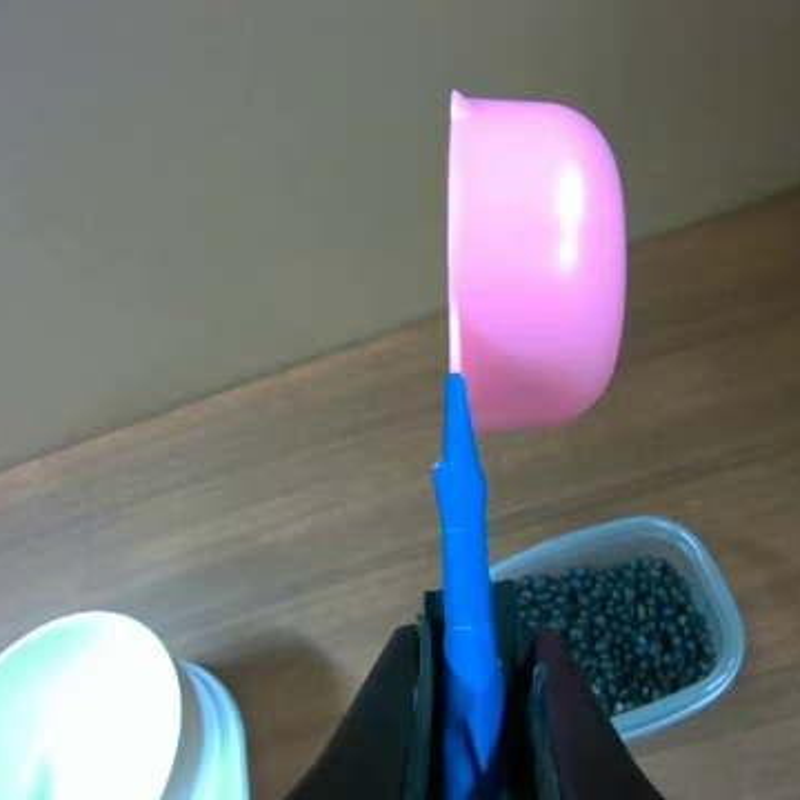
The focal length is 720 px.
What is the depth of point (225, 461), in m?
0.644
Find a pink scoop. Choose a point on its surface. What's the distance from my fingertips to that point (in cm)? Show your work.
Where the fingertips would meet: pixel (480, 663), depth ≈ 9.5 cm
Pink scoop: pixel (536, 190), depth ≈ 13.6 cm
Forward = object depth - fingertip depth = 13.6 - 9.5 = 4.1 cm
Right of the fingertips ≈ 1.1 cm
Down from the fingertips ≈ -7.4 cm
Total distance = √(forward² + right² + down²) = √(4.1² + 1.1² + (-7.4)²) = 8.5 cm
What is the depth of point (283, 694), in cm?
51.4
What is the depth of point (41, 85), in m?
0.447
